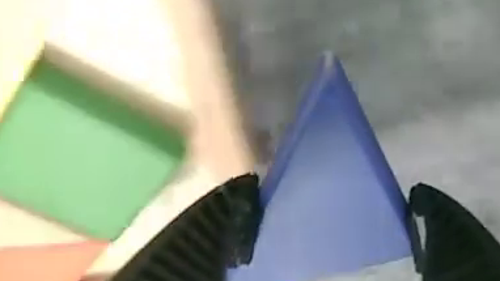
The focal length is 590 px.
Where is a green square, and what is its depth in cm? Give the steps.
Pixel: (71, 154)
Opposite edges: (2, 119), (152, 197)
Size in pixels = √((152 − 2)² + (197 − 119)²) = 169 px
Real size ≈ 3.5 cm
Distance = focal length × real size ÷ size in pixels = 590 × 3.5 ÷ 169 = 12.2 cm
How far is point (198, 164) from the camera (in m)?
0.145
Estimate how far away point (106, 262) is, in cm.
16.8
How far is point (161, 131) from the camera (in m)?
0.131
